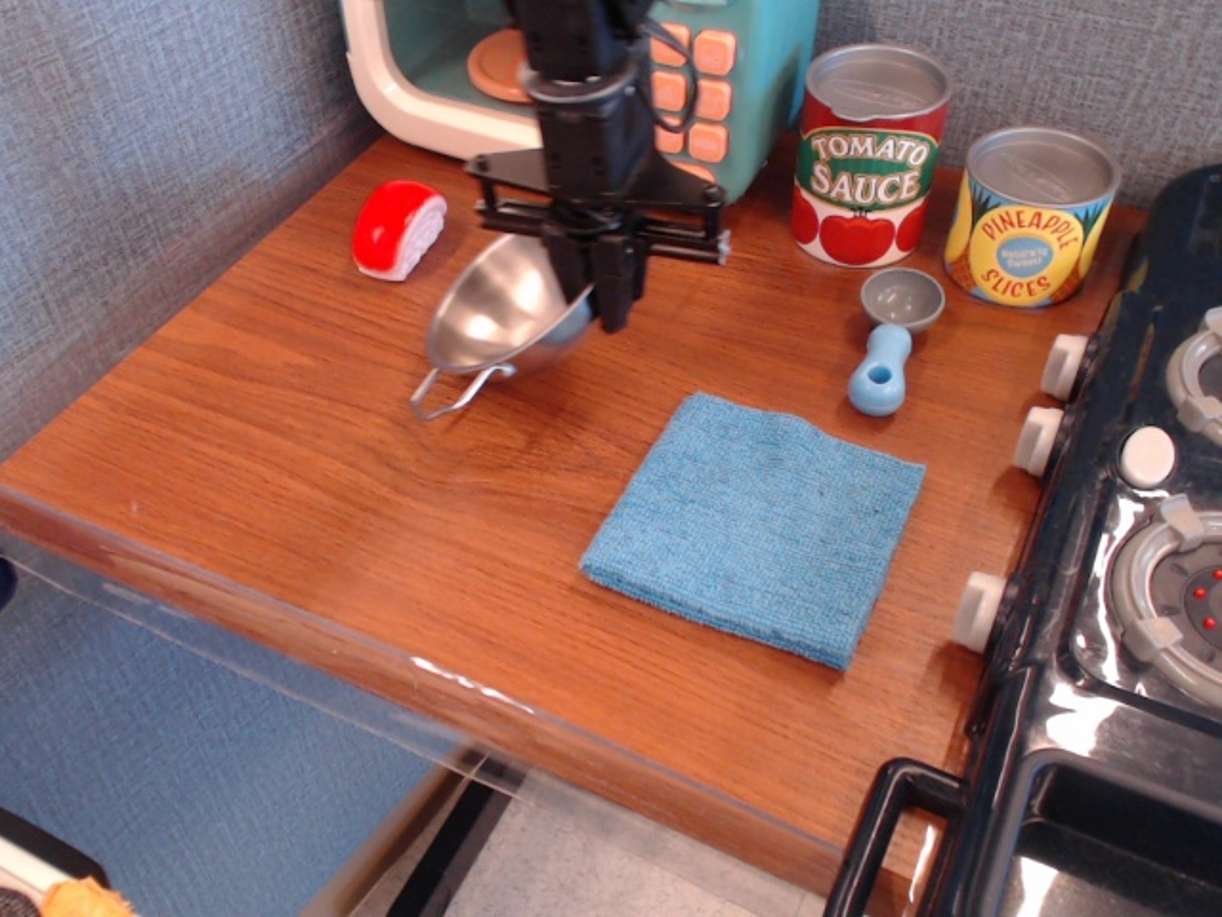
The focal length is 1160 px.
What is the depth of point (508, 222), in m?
0.46
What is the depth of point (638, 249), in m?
0.44
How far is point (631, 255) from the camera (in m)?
0.44
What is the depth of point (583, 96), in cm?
39.0
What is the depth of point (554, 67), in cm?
39.3
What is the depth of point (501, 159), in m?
0.45
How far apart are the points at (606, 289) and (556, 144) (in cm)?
6.3
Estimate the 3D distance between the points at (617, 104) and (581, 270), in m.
0.07
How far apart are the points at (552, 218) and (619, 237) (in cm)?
2.9
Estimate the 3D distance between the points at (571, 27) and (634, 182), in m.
0.07
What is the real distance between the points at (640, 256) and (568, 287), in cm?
3.4
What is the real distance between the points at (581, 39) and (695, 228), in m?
0.09
